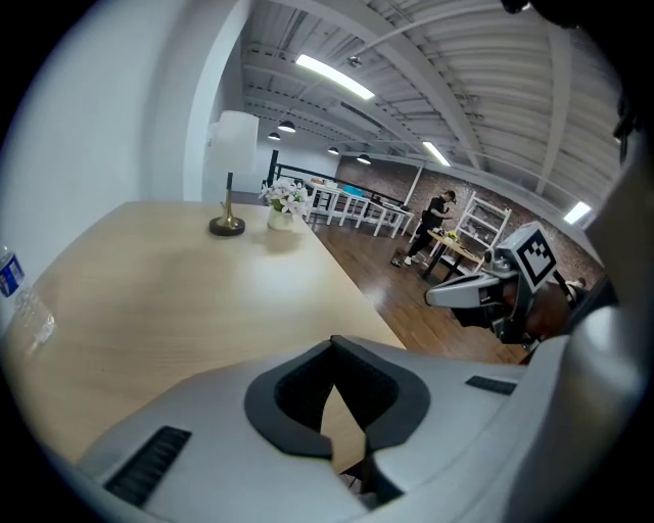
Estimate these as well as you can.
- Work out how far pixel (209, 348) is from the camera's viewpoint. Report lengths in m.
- 0.184 m
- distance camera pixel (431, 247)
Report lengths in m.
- 4.191 m
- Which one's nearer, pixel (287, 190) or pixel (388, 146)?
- pixel (287, 190)
